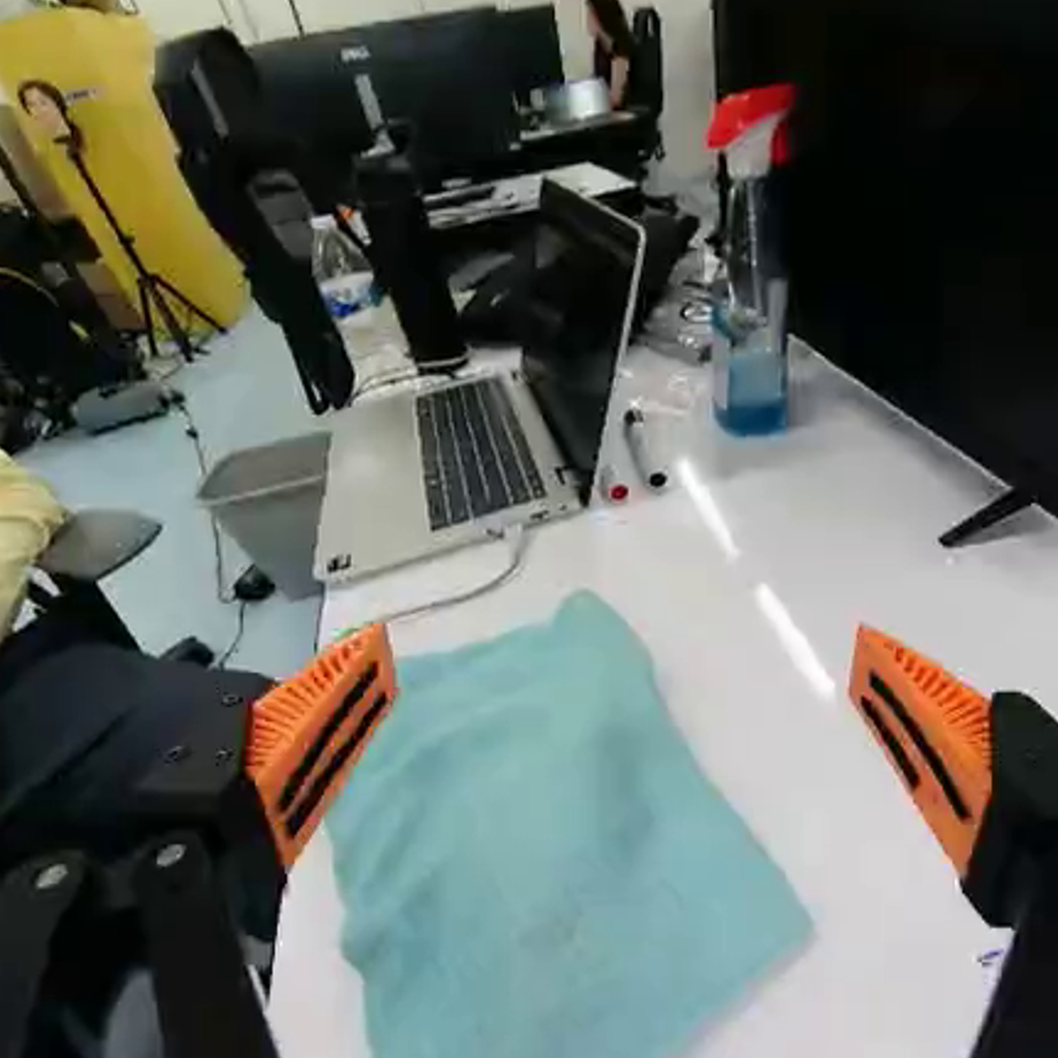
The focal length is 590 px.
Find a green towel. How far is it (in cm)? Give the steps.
Pixel: (543, 862)
Opposite edges: (362, 976), (697, 767)
Apparent span = √((697 - 362)² + (976 - 767)²) = 395 px
Physical span ≈ 17.3 cm
Depth = focal length × physical span / apparent span = 590 × 17.3 / 395 = 25.8 cm
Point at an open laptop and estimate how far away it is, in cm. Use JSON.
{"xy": [455, 455], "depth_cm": 57.9}
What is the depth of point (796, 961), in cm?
24.4
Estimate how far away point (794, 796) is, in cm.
29.7
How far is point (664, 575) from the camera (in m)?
0.43
